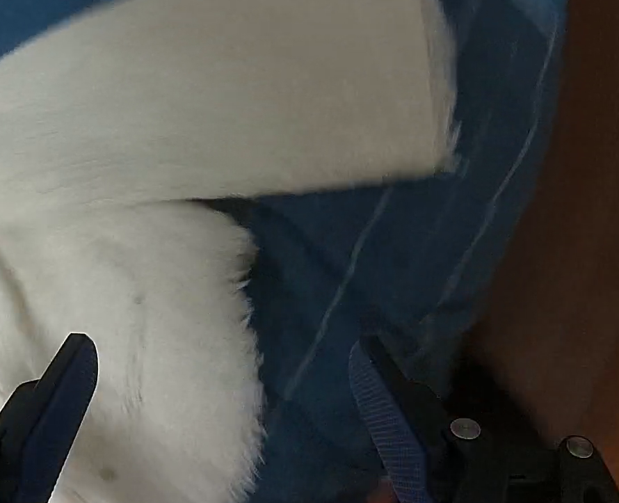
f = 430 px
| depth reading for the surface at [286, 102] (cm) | 23.7 |
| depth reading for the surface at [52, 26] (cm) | 25.5 |
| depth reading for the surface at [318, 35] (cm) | 22.8 |
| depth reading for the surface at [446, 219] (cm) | 23.5 |
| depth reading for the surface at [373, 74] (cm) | 22.7 |
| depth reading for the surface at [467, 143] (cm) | 22.6 |
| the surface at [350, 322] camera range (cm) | 25.2 |
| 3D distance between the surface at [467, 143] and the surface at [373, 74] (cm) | 6.5 |
